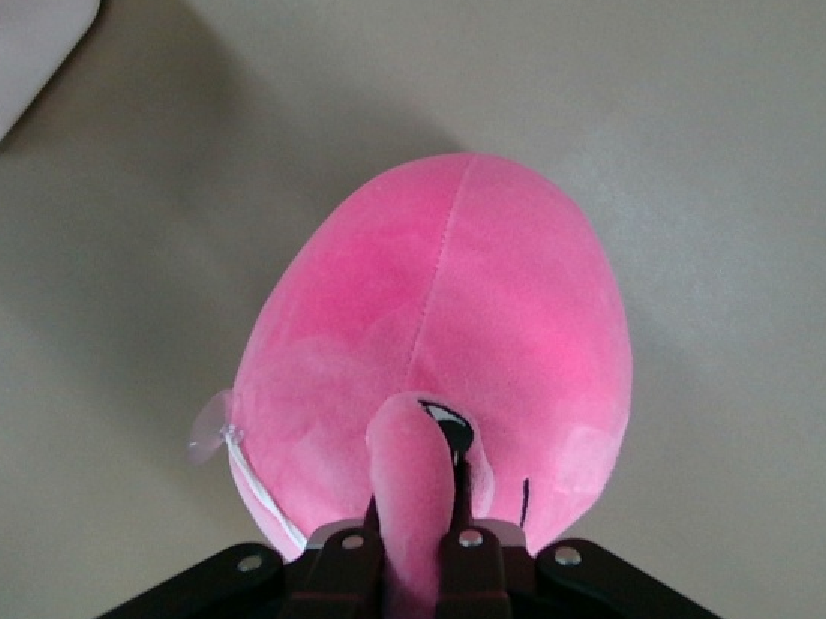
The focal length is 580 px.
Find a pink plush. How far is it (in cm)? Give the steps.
Position in the image: (454, 288)
Opposite edges: (301, 251), (572, 521)
Size in the image = √((572 - 301)² + (521 - 251)²) = 383 px
Physical size ≈ 13.5 cm
Distance = focal length · physical size / size in the image = 580 · 13.5 / 383 = 20.4 cm
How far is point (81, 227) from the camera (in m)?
0.41
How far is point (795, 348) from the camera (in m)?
0.39
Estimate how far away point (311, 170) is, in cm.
39.3
